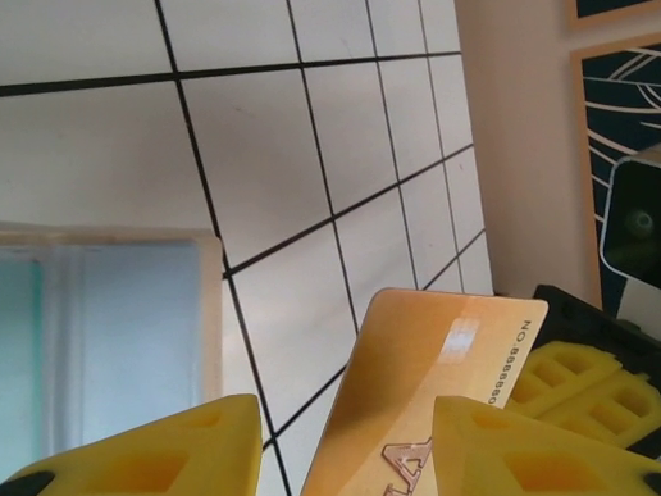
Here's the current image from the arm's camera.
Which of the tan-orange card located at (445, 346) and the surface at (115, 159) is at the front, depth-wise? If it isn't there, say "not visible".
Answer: the tan-orange card located at (445, 346)
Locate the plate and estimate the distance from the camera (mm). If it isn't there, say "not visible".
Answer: not visible
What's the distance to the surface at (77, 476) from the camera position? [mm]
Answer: 65 millimeters
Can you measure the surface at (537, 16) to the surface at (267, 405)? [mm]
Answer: 484 millimeters
